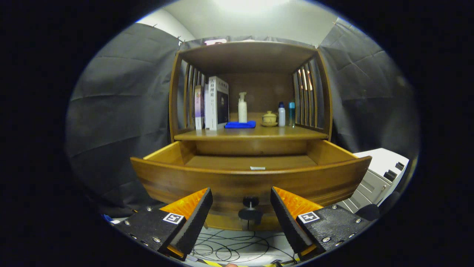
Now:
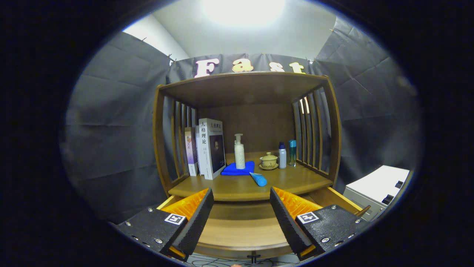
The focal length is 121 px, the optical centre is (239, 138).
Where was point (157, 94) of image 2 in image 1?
[176, 58]
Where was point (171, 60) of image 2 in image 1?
[180, 41]
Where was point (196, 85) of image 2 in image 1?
[208, 50]
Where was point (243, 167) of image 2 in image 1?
[245, 121]
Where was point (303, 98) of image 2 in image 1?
[300, 68]
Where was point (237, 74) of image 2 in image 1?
[243, 42]
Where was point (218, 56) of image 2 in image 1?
[226, 37]
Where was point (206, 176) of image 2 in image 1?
[211, 127]
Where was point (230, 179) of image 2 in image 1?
[233, 130]
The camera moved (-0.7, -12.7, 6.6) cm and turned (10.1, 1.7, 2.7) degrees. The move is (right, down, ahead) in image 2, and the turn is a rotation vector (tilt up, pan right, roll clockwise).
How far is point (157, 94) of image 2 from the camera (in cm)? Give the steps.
Same point in image 1: (176, 58)
Lens distortion: too large to triangulate
Depth by eye ~ 28.4 cm
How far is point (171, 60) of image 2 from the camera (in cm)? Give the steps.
Same point in image 1: (180, 41)
Lens distortion: too large to triangulate
Depth by eye ~ 101.8 cm
